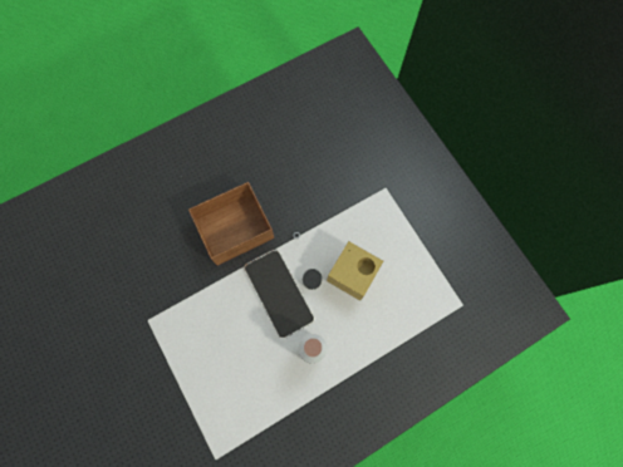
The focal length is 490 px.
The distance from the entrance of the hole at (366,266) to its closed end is 2.5 centimeters.
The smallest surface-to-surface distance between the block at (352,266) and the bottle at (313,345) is 9.9 centimeters.
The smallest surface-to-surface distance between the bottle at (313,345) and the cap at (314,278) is 8.7 centimeters.
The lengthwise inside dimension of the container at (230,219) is 11.9 centimeters.
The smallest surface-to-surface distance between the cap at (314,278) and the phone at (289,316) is 1.0 centimeters.
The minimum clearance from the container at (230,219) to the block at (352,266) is 13.2 centimeters.
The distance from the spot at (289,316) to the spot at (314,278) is 8.6 centimeters.
